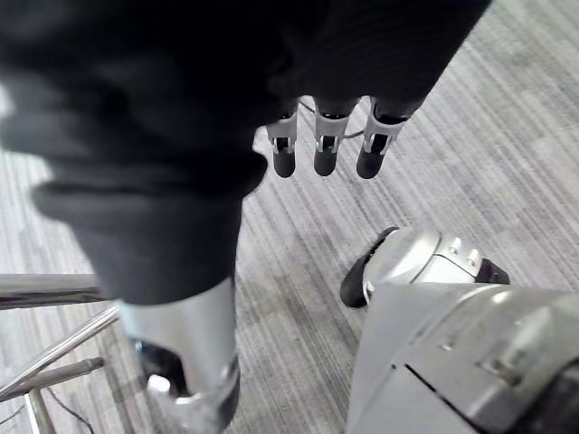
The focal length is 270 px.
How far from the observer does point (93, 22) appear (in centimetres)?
5.3

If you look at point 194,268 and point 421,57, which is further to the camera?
point 194,268

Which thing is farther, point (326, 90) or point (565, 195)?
point (565, 195)

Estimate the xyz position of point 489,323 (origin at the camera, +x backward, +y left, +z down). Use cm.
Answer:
(-13.4, -10.2, 4.7)

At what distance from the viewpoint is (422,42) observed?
6.3 cm

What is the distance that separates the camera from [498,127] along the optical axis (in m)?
0.527

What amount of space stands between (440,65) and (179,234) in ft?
0.292

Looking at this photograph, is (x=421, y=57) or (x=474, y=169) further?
(x=474, y=169)

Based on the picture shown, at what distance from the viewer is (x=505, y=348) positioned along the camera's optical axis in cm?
11.9

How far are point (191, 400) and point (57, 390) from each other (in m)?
0.888

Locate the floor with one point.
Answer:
(470, 117)

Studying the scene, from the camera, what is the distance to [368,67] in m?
0.068

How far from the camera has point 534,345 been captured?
112 millimetres

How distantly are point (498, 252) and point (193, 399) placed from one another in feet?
1.896

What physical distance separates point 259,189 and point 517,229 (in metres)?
0.517

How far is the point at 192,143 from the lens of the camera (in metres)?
0.074

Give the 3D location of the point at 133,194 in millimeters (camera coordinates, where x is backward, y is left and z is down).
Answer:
(-78, 42, -9)

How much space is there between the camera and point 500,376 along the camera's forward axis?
11.4 centimetres
